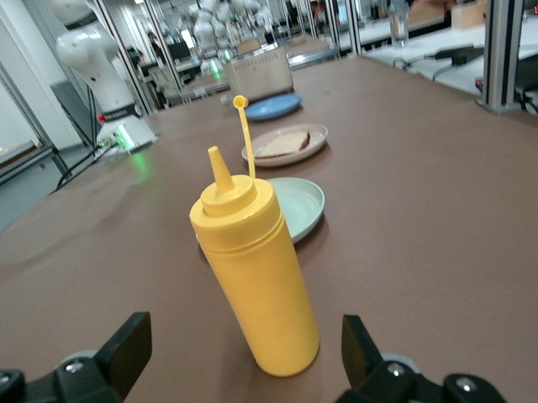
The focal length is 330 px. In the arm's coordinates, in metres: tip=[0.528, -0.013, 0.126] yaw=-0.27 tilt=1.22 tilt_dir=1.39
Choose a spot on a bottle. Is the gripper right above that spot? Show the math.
Bottle: pixel (238, 222)
Going straight down, the gripper lands: below the picture
Gap right in the picture ≈ -0.002 m
Gap up in the picture ≈ 0.055 m
Picture right, in the arm's axes = (cos(yaw), sin(yaw)) = (cos(-0.27), sin(-0.27)) = (0.964, -0.267)
Picture up, in the arm's axes = (-sin(yaw), cos(yaw)) = (0.267, 0.964)
Move = gap right × picture right + gap up × picture up = -0.002 × (0.964, -0.267) + 0.055 × (0.267, 0.964) = (0.013, 0.054) m
Goal = tip + move = (0.528, -0.013) + (0.013, 0.054) = (0.541, 0.041) m
Distance to move = √(0.013² + 0.054²) = 0.056 m
Lined up (within 0.02 m)? 0.056 ≥ 0.02, so no
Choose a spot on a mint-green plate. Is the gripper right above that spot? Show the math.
Mint-green plate: pixel (301, 199)
Going straight down, the gripper lands: below the picture
Gap right in the picture ≈ 0.036 m
Gap up in the picture ≈ 0.336 m
Picture right, in the arm's axes = (cos(yaw), sin(yaw)) = (cos(-0.27), sin(-0.27)) = (0.964, -0.267)
Picture up, in the arm's axes = (-sin(yaw), cos(yaw)) = (0.267, 0.964)
Move = gap right × picture right + gap up × picture up = 0.036 × (0.964, -0.267) + 0.336 × (0.267, 0.964) = (0.124, 0.314) m
Goal = tip + move = (0.528, -0.013) + (0.124, 0.314) = (0.652, 0.301) m
Distance to move = √(0.124² + 0.314²) = 0.338 m
Lined up (within 0.02 m)? 0.338 ≥ 0.02, so no
